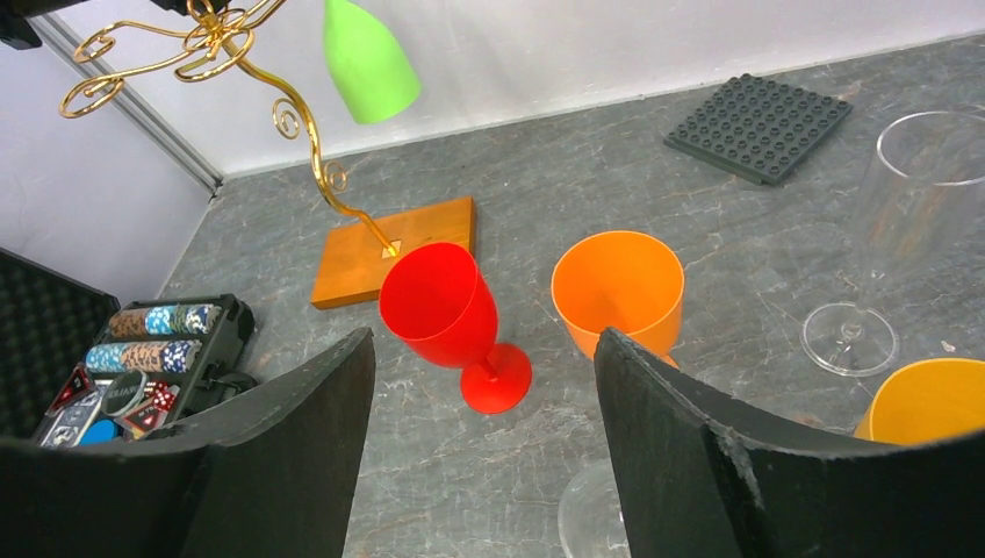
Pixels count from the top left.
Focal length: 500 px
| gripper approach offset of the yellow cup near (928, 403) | 1.2 in |
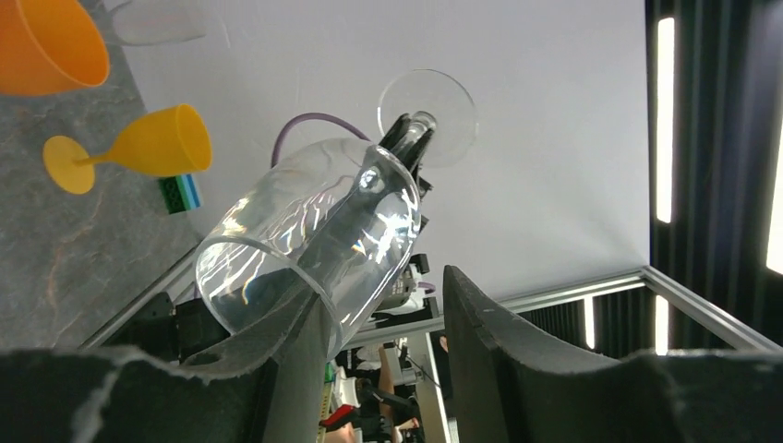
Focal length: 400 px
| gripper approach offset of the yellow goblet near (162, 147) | 11.3 in |
